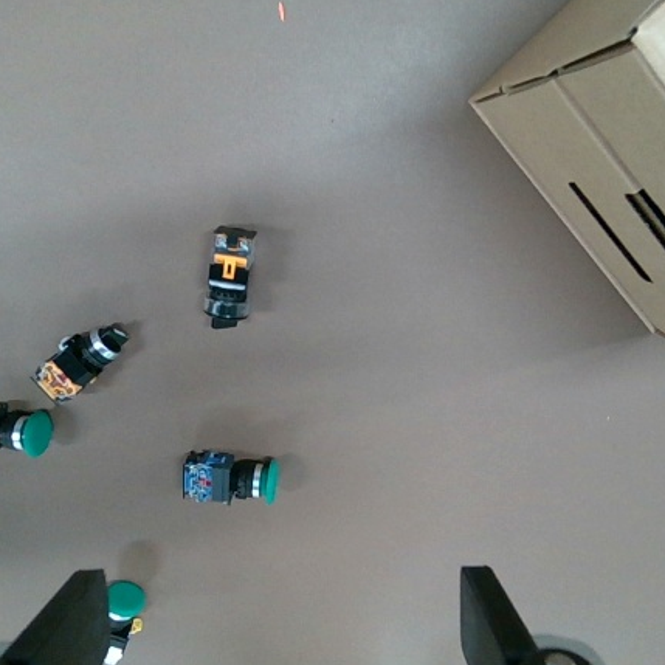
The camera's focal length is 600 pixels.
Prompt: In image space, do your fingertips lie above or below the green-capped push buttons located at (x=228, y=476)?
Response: below

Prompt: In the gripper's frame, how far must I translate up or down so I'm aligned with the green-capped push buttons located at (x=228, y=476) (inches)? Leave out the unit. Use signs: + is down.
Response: 3.1

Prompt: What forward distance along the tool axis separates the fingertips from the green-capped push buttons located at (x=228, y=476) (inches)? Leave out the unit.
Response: 13.1

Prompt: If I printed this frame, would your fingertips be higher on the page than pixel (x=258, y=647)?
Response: yes

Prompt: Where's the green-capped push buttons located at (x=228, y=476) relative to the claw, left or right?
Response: left

